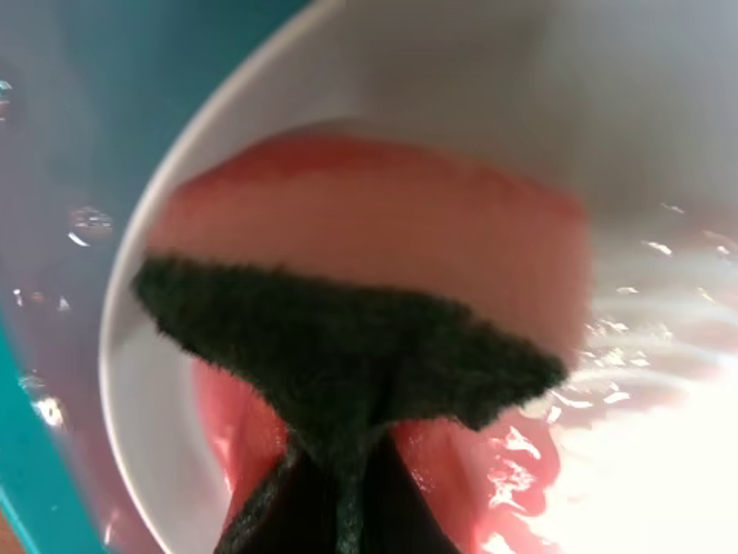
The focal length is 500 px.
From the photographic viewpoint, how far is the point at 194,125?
0.254 feet

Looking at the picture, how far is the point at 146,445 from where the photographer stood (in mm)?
115

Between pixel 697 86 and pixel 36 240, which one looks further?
pixel 36 240

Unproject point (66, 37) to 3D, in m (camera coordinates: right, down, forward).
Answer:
(-0.049, -0.038, 0.077)

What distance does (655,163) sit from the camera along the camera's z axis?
0.233ft

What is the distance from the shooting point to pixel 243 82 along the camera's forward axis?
2.87 inches

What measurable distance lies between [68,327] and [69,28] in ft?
0.205

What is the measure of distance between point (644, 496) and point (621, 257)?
5.4 cm

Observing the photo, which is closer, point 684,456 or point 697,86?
point 697,86

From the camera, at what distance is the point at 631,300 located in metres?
0.081

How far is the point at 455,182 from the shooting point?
0.075m

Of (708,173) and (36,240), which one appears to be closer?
(708,173)

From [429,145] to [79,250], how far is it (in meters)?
0.073

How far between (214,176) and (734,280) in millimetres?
82

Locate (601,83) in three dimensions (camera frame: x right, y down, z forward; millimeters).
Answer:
(31, -25, 67)

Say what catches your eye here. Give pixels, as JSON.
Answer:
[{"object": "sponge", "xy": [349, 353]}]

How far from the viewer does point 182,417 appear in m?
0.111

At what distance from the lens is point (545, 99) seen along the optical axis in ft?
0.226
